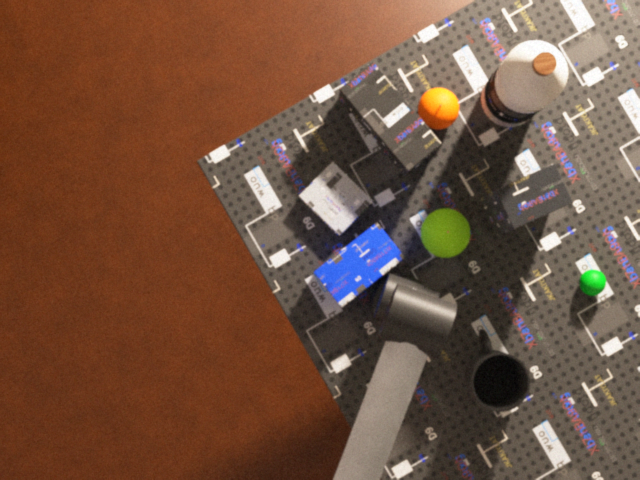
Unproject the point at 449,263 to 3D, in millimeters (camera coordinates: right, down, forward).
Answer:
(198, 36, 1934)

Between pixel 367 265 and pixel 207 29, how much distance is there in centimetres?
113.7

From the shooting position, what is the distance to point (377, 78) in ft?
6.090

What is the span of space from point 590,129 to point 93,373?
1.338 m

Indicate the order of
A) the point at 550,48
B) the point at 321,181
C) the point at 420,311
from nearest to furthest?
the point at 420,311 < the point at 550,48 < the point at 321,181

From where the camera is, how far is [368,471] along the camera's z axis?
59.79 inches

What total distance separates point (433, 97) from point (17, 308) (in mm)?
1294

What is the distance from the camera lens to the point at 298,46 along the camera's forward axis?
2.826m

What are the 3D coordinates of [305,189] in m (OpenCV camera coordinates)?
(-0.022, -0.076, 1.913)

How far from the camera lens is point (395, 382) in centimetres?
149.1

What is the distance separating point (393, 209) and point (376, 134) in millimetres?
134

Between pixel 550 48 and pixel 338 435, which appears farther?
pixel 338 435

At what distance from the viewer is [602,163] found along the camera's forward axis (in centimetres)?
194.0

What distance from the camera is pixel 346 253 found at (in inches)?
73.32

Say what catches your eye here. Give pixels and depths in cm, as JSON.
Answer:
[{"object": "box", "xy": [388, 118], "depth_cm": 185.4}]

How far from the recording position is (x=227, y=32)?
9.275 feet

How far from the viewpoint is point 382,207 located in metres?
1.938

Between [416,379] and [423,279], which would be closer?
[416,379]
